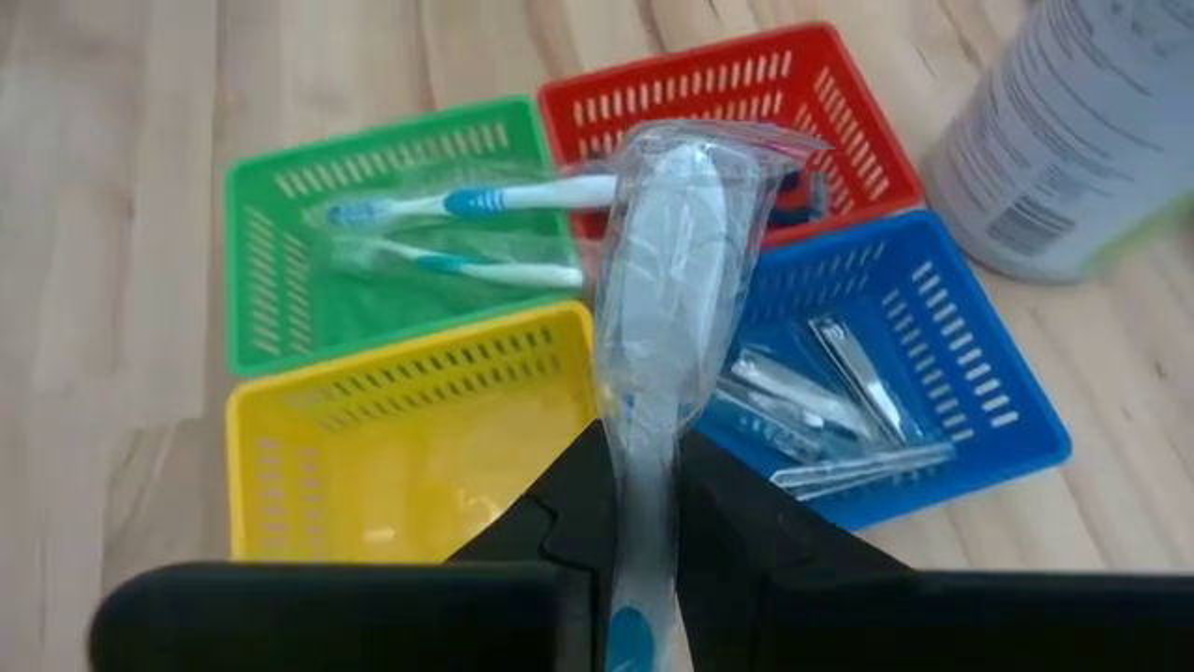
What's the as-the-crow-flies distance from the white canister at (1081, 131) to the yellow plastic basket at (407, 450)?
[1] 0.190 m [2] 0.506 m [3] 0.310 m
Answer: [3] 0.310 m
